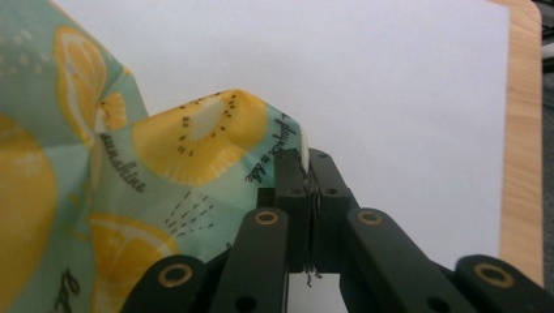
Query: How long would a straight line from the point at (292, 69) to the point at (417, 210) be (centimetres)? Round it. Digits only.
Result: 12
Query: Please tell me the depth of the point at (188, 128) as seen from the camera. (Unit: centimetres) Round it. Digits only.
Result: 12
Query: Compute the depth of the point at (518, 206) in camera coordinates. (Unit: centimetres) Round it. Digits only.
Result: 18
Query: Could you estimate how far the point at (357, 52) is from the camera (centimetres)? Round it. Digits only.
Result: 20
Query: Measured from the camera, is the point at (417, 210) farther than the point at (315, 94)? Write 1 for yes and 0 for no.
Result: 0
Query: Would you say the point at (380, 181) lies more than 20 centimeters from where the camera is? Write 1 for yes and 0 for no.
Result: 0
Query: camera to the point at (292, 69) distance pls
(Unit: centimetres) Round it. Digits only.
Result: 19
